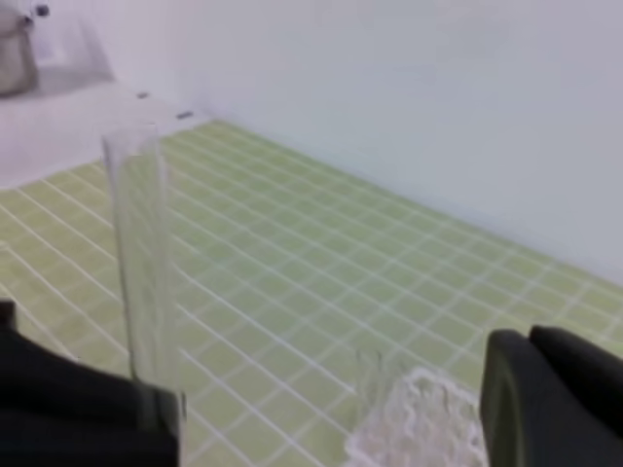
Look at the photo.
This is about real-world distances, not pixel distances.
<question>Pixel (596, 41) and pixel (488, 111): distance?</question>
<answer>144 mm.</answer>
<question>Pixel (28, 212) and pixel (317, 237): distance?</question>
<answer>399 mm.</answer>
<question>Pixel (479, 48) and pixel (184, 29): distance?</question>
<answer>580 mm.</answer>
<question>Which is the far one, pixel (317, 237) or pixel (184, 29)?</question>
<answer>Pixel (184, 29).</answer>
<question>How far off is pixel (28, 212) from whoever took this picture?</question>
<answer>817 mm.</answer>
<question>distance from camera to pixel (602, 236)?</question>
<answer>694 mm.</answer>
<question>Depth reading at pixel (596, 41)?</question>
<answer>607 mm.</answer>
